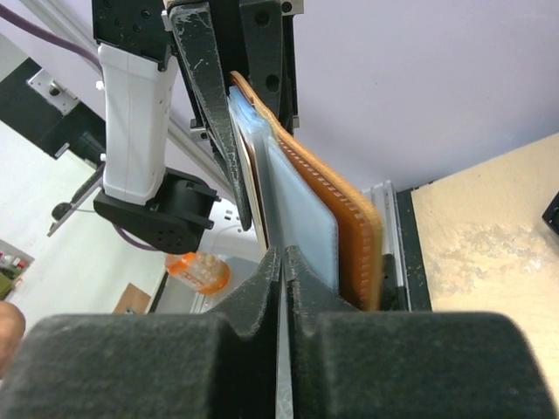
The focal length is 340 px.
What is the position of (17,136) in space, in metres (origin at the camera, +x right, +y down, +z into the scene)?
(-1.931, -0.558, 2.436)

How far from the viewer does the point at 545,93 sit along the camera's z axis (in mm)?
563

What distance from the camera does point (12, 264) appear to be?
2.149 metres

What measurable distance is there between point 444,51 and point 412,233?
12.25 inches

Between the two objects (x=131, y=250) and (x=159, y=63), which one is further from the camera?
(x=131, y=250)

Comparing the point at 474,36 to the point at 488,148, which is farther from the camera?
the point at 488,148

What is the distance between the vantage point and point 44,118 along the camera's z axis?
3.202 feet

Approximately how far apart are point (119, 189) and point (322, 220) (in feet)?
1.130

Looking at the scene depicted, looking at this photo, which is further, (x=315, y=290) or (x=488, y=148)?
(x=488, y=148)

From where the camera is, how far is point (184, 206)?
0.421 m

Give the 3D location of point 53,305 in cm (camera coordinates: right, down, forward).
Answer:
(-153.1, 60.7, 223.8)

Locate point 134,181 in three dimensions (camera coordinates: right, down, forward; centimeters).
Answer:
(-16.8, -3.7, 37.9)

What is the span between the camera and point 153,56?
0.912ft

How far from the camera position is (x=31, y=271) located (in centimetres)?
221.2

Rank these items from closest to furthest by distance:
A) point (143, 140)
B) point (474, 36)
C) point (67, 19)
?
point (143, 140), point (474, 36), point (67, 19)

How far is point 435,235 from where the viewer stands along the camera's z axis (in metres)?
0.601

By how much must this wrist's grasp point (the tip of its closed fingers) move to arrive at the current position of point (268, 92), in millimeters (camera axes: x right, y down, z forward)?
(-8, -86, 47)

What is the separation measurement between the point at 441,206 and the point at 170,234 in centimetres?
48.1

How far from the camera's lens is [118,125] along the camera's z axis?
33.1 centimetres

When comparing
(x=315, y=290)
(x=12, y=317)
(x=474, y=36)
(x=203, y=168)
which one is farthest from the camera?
(x=12, y=317)

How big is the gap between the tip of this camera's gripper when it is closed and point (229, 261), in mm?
814

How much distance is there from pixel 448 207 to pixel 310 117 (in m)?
0.307

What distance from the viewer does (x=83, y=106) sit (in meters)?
1.022

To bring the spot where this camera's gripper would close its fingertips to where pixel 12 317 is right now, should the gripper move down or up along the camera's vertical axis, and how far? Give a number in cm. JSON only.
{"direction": "down", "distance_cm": 24.4}

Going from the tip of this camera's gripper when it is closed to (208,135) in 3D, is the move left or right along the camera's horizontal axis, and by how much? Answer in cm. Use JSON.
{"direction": "left", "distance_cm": 5.4}

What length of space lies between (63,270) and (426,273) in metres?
2.553

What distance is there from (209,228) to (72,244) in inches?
99.17
